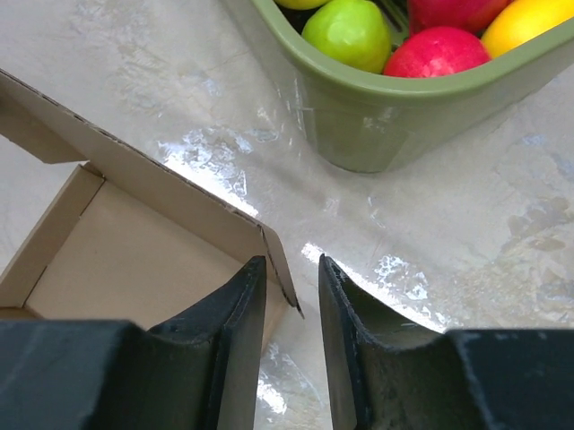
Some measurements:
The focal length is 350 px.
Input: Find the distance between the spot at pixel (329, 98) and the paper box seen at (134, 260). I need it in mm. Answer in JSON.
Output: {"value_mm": 228}
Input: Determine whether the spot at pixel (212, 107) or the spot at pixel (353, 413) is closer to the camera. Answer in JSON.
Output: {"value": "spot at pixel (353, 413)"}
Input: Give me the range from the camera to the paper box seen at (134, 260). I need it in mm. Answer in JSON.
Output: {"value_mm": 315}
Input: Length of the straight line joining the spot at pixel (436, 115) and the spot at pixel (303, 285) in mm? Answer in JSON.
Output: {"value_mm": 174}
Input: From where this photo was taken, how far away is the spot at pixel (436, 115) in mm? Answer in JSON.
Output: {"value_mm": 190}
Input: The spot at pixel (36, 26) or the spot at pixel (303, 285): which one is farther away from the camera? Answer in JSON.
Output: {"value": "spot at pixel (36, 26)"}
